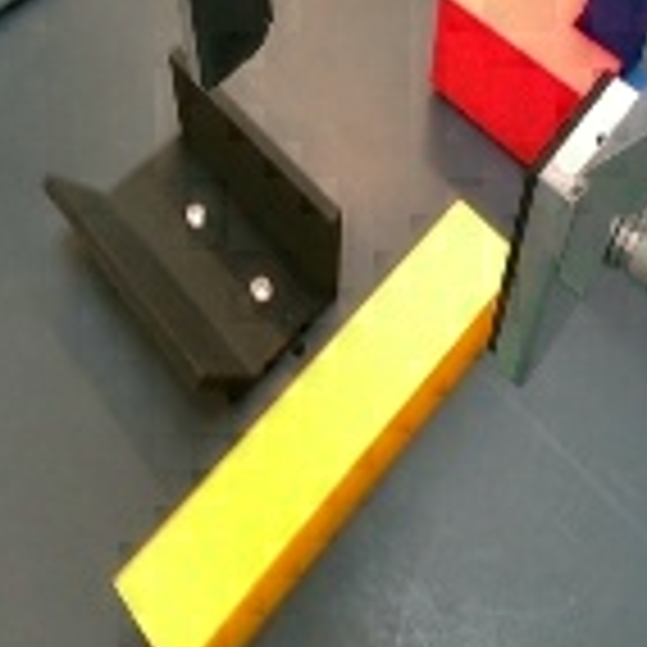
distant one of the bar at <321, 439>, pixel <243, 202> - Pixel <243, 202>.
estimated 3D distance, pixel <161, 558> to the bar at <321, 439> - 7 cm.
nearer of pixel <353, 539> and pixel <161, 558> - Pixel <161, 558>.
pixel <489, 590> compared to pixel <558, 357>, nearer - Pixel <489, 590>.
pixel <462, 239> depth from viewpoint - 33 cm.
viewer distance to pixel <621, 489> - 31 cm.
